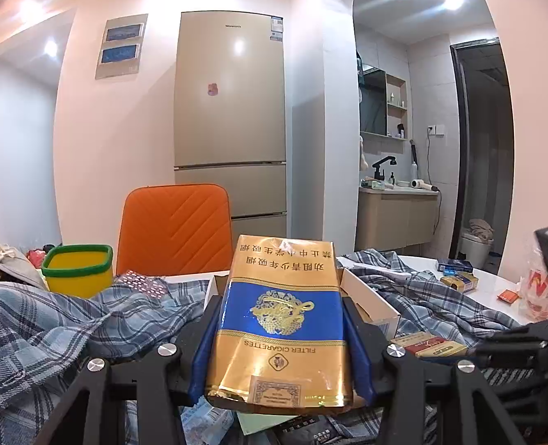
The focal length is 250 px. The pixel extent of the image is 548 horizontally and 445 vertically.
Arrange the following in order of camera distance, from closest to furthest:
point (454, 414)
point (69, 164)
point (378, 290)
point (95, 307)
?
point (454, 414)
point (95, 307)
point (378, 290)
point (69, 164)

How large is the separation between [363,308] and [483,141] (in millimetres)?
2810

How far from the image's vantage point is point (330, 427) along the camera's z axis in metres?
0.151

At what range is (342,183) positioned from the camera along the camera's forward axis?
54.35 inches

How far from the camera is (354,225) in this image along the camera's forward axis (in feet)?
4.820

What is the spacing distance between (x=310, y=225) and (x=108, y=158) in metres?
1.365

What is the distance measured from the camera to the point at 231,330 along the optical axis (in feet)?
0.288

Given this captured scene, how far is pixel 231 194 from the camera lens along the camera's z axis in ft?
3.682

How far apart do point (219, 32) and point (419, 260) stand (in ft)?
4.074

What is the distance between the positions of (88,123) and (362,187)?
1810 mm

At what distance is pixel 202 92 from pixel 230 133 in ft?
0.761

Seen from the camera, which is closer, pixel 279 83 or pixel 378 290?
pixel 378 290

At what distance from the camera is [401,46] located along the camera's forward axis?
1.792 metres

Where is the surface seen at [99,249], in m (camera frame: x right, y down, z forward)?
(-0.328, 0.046, 0.389)

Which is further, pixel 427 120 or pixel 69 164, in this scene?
pixel 427 120

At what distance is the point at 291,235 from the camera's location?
1865 millimetres

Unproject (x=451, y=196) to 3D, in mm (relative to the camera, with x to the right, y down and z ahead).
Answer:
(1447, -235, 1690)

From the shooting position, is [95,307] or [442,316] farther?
[442,316]

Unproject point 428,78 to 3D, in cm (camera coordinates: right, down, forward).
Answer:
(138.0, -133.0, 169.4)

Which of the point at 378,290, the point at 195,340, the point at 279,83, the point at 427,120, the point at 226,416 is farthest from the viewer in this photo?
the point at 427,120

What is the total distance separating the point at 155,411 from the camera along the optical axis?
4.5cm

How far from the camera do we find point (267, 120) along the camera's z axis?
43.48 inches

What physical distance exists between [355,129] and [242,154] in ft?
2.278
